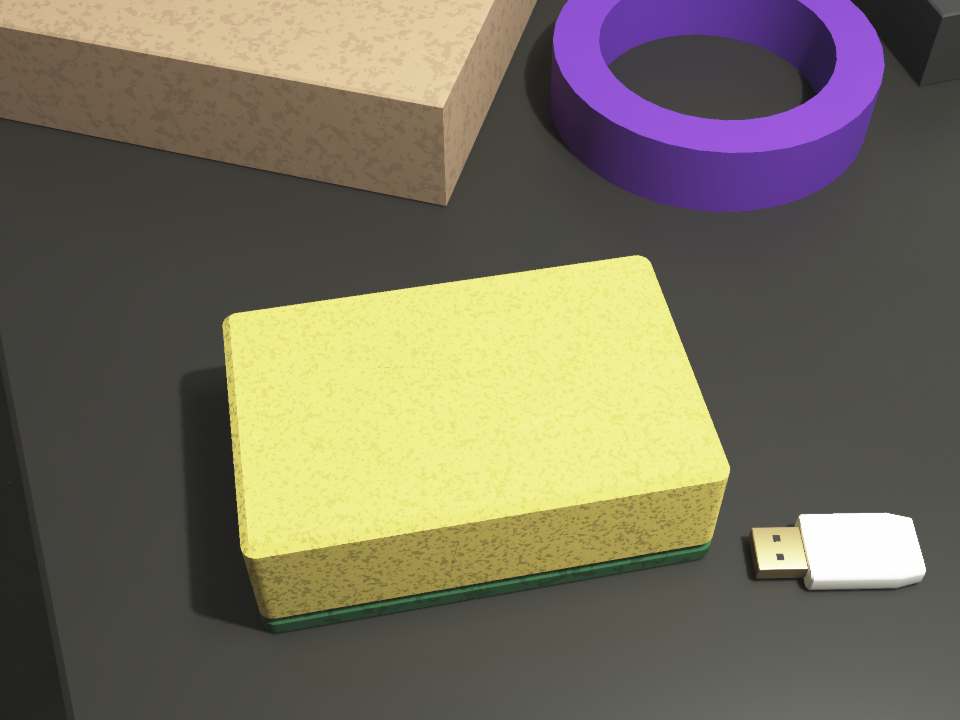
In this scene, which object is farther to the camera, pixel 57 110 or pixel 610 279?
pixel 57 110

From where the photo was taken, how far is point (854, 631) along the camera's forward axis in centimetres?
29.5

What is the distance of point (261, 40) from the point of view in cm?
37.6

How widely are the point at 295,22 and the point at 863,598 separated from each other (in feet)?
0.770

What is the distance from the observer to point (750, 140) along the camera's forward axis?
1.215 feet

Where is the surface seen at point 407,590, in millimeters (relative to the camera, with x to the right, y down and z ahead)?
(-17, 54, 291)

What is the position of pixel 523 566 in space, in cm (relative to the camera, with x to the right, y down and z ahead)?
(1.0, 4.9, 29.2)

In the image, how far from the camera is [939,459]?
0.326 meters

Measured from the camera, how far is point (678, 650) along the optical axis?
0.292 m

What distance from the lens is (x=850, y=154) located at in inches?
15.46

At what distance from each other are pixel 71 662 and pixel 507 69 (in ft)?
0.805

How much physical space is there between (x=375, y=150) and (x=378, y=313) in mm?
86

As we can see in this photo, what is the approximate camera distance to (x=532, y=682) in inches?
11.30

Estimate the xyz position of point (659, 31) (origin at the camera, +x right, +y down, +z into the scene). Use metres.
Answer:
(0.063, -0.116, 0.439)

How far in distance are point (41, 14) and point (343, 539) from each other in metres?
0.215

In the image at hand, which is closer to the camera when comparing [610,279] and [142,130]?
[610,279]

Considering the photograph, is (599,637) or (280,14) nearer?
(599,637)

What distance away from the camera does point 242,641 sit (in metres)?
0.294

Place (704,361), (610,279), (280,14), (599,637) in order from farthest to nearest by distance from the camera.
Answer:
(280,14) → (704,361) → (610,279) → (599,637)

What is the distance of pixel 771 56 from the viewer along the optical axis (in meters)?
0.435

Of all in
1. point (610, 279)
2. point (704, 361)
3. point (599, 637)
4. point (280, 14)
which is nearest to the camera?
point (599, 637)

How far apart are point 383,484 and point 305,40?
16.2 centimetres

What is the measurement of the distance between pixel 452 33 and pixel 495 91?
0.045 m
